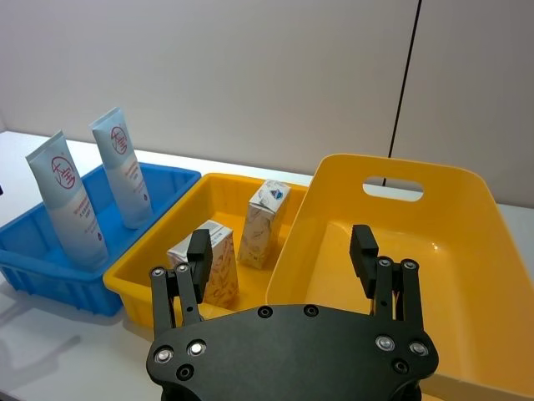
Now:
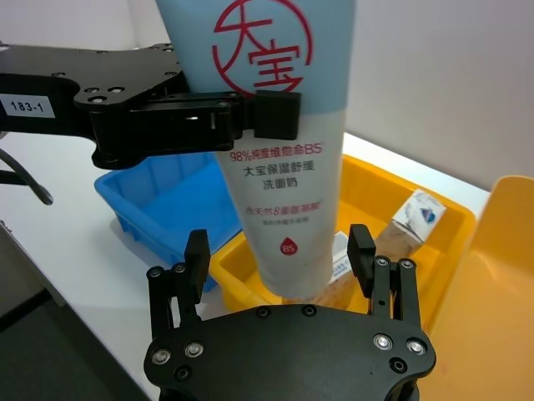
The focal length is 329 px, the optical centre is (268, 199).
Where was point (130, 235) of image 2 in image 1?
[24, 291]
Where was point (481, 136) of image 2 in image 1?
[315, 138]
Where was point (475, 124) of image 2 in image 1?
[307, 130]
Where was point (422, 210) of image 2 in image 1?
[271, 191]
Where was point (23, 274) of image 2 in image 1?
out of view
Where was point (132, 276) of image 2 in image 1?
[32, 327]
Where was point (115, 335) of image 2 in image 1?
[20, 383]
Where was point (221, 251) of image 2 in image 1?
[115, 266]
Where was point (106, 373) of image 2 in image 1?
out of view
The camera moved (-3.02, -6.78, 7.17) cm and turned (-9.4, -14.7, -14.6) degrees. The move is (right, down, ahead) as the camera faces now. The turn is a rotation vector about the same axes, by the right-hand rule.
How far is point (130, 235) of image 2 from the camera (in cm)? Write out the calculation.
Match in image 1: (24, 291)
Lens distortion: small
Corrected for the turn = (24, 291) rotated by (9.4, 14.7, 14.6) degrees = (132, 182)
Disparity in y = 182 - 235 = -53 px
Pixels from centre = 182 - 199 = -17 px
Depth = (focal length × move down - pixels from centre × move ahead) / disparity = (329 × (-6.78) - (-17) × 7.17) / (-53) = (-2230.62 - (-121.89)) / (-53) = -2108.73 / (-53) = 39.8 cm
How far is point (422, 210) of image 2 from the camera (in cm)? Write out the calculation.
Match in image 1: (271, 191)
Lens distortion: small
Corrected for the turn = (271, 191) rotated by (9.4, 14.7, 14.6) degrees = (367, 148)
Disparity in y = 148 - 210 = -62 px
Pixels from centre = 148 - 199 = -51 px
Depth = (focal length × move down - pixels from centre × move ahead) / disparity = (329 × (-6.78) - (-51) × 7.17) / (-62) = (-2230.62 - (-365.67)) / (-62) = -1864.95 / (-62) = 30.1 cm
